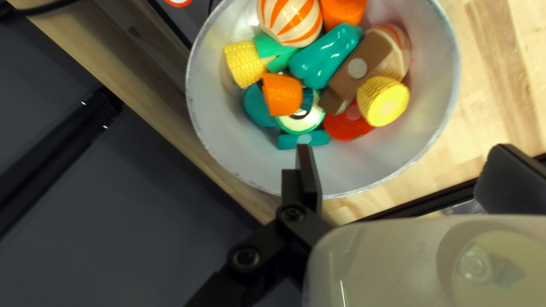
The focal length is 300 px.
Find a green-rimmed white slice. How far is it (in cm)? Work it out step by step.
Location: (304, 120)
Endpoints: (284, 130), (318, 106)
Apparent span = sqrt((318 - 284)^2 + (130 - 106)^2) = 42 px
Real span ≈ 3.9 cm
Depth = focal length * real span / apparent span = 300 * 3.9 / 42 = 27.9 cm
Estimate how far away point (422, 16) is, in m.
0.19
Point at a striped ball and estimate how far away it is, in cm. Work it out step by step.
Location: (291, 17)
Endpoints: (260, 23), (322, 23)
Apparent span = 322 - 260 = 62 px
Real span ≈ 4.6 cm
Depth = focal length * real span / apparent span = 300 * 4.6 / 62 = 22.3 cm
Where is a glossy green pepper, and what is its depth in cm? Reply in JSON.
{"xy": [317, 61], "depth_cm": 23.3}
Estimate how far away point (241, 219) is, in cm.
64.7
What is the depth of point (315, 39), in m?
0.24
